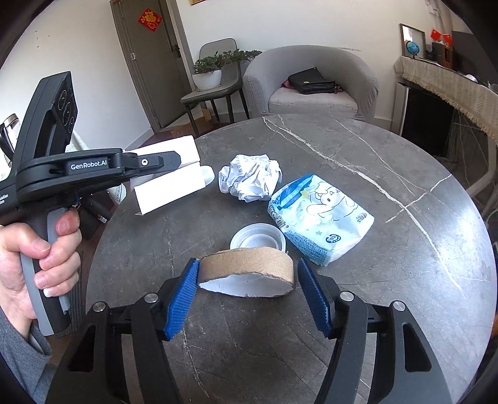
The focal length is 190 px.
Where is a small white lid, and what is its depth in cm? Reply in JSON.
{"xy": [258, 235], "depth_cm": 14.9}
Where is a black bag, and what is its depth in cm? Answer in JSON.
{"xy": [308, 82], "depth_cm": 92.0}
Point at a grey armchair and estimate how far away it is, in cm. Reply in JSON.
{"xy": [270, 69], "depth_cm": 93.2}
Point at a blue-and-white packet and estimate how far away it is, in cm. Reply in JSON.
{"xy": [320, 220], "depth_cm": 13.7}
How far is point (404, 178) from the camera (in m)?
0.165
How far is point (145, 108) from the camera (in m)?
1.866
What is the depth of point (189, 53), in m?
1.237
